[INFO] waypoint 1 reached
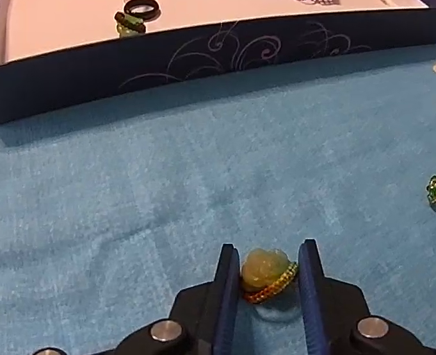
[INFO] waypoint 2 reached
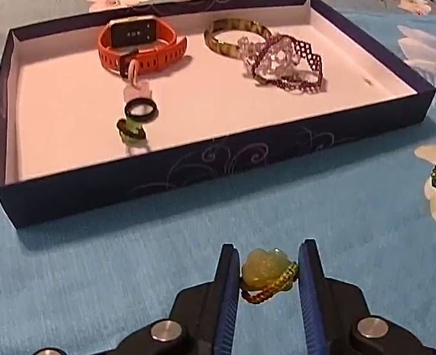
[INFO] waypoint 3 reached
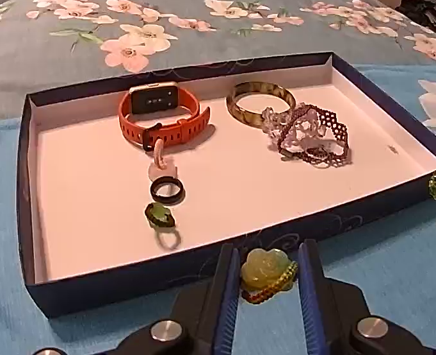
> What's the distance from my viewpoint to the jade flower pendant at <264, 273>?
4.8 inches
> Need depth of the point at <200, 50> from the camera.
22.5 inches
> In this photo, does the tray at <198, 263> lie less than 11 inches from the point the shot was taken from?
Yes
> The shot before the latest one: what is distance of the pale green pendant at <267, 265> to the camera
4.8 inches
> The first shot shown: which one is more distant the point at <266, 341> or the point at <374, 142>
The point at <374, 142>
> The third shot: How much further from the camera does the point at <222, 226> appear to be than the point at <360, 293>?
5.9 inches
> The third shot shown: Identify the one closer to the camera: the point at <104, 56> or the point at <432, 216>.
The point at <432, 216>
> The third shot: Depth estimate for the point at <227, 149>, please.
11.8 inches
